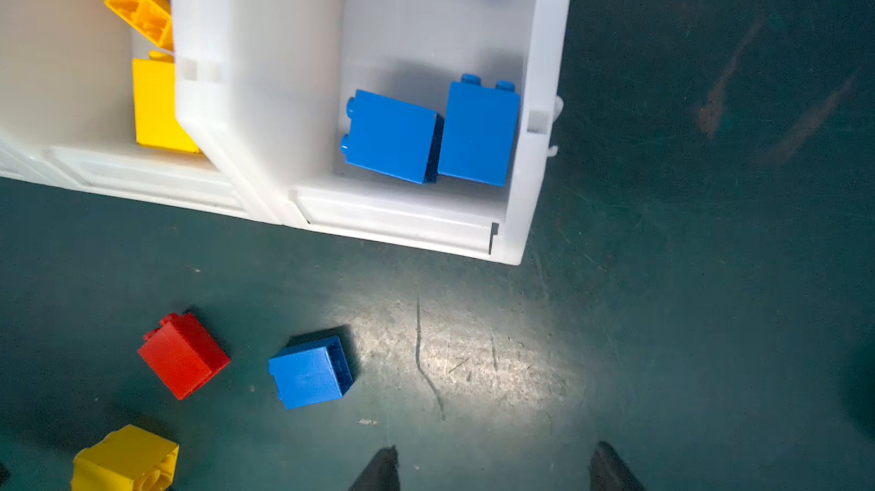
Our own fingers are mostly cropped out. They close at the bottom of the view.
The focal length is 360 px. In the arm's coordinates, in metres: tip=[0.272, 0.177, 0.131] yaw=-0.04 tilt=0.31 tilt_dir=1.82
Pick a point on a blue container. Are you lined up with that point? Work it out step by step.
Blue container: at (409, 225)
Where the gripper would land: (499, 317)
Error right in the image ~ -0.041 m
Error up in the image ~ 0.054 m
Image right, in the arm's axes = (cos(yaw), sin(yaw)) = (cos(-0.04), sin(-0.04)) = (0.999, -0.040)
Image up, in the arm's axes = (-sin(yaw), cos(yaw)) = (0.040, 0.999)
Move = error right * image right + error up * image up = -0.041 * (0.999, -0.040) + 0.054 * (0.040, 0.999) = (-0.039, 0.056) m
Target = tip + move = (0.272, 0.177) + (-0.039, 0.056) = (0.233, 0.233) m
Length of the move = sqrt((-0.039)**2 + 0.056**2) = 0.068 m
Lined up (within 0.02 m)? 0.068 >= 0.02, so no
